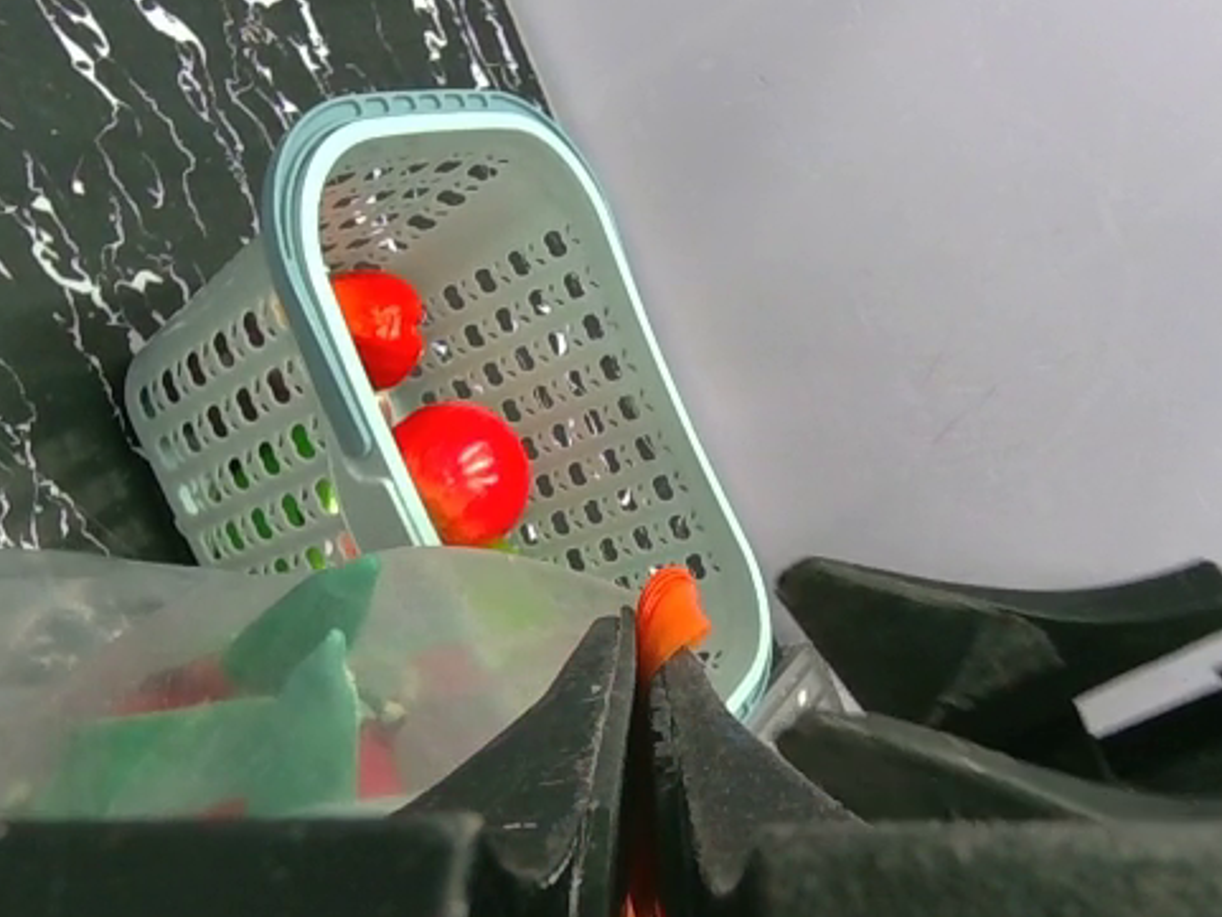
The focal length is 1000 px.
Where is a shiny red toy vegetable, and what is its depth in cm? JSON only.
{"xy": [463, 455], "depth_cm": 48.4}
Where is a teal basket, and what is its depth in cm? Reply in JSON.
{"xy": [458, 191], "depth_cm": 46.5}
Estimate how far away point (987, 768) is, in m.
0.197
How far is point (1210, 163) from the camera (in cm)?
62.5
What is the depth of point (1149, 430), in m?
0.690
